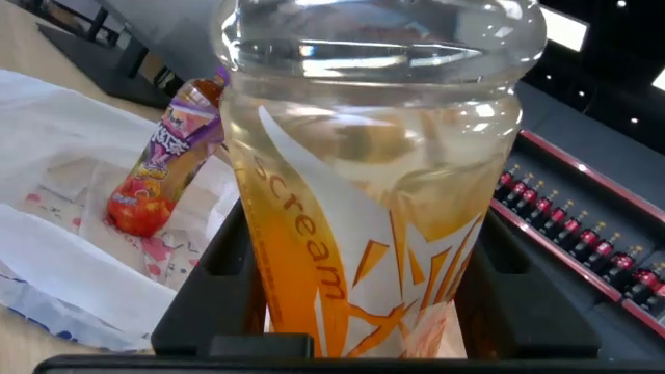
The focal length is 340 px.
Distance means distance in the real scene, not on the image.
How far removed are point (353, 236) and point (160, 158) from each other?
1.109 feet

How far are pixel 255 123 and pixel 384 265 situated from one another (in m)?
0.039

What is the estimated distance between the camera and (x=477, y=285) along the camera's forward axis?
8.2 centimetres

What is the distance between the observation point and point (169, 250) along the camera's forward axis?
388mm

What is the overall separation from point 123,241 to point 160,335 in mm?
350

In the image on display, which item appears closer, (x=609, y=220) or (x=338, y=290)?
(x=338, y=290)

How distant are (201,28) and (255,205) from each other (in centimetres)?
73.1

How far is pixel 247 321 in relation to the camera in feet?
0.238

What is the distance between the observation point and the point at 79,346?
0.244 metres

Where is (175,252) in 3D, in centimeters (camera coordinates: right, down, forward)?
(-17.9, 7.8, 39.1)

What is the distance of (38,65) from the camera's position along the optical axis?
59.6 cm

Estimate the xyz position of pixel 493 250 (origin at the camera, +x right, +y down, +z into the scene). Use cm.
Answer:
(4.2, 1.7, 8.8)

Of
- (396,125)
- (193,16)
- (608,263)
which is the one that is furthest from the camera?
(608,263)

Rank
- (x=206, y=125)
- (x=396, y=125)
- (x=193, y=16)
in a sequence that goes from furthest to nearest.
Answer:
(x=193, y=16), (x=206, y=125), (x=396, y=125)

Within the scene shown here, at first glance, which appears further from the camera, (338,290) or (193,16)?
(193,16)

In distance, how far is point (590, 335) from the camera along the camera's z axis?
65mm

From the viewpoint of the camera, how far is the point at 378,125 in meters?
0.061

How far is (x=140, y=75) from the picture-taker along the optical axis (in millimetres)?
818

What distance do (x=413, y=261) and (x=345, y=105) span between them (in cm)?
3.5

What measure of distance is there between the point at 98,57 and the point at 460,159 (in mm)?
930

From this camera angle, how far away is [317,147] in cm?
6.2

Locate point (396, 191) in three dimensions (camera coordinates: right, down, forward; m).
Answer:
(0.012, 0.001, 0.063)

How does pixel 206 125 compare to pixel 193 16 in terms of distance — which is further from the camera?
pixel 193 16
